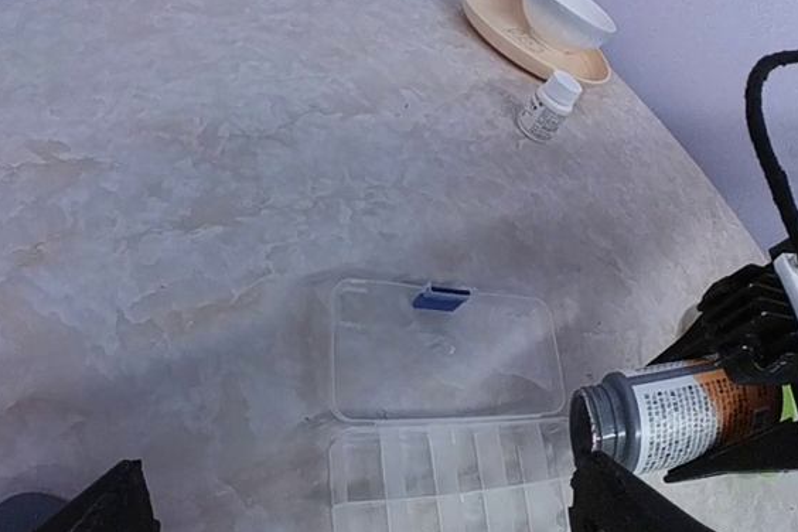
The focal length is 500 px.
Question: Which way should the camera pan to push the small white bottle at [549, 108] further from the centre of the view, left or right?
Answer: left

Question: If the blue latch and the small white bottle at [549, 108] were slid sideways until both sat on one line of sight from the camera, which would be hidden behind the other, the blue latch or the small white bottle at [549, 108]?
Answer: the small white bottle

